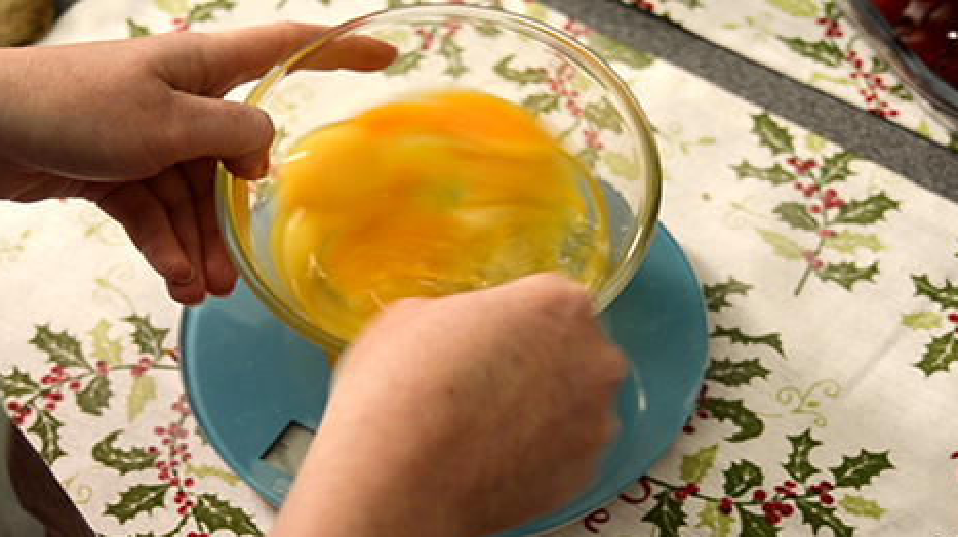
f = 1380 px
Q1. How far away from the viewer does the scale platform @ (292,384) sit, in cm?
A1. Estimated at 53.9 centimetres.

